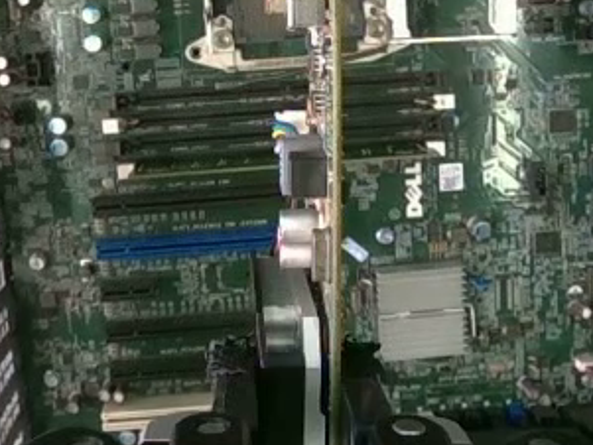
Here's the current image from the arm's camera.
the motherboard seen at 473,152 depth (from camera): 37 centimeters.
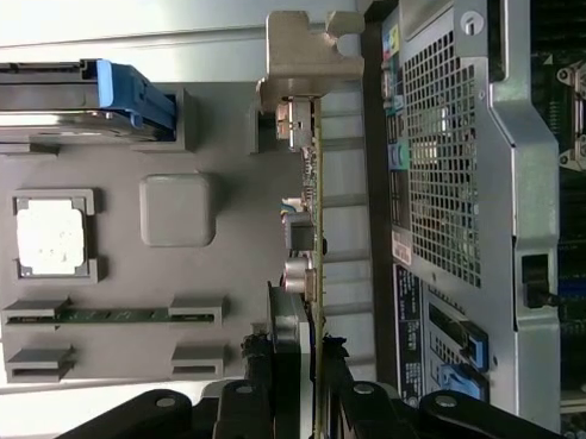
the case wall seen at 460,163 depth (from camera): 21 centimeters.
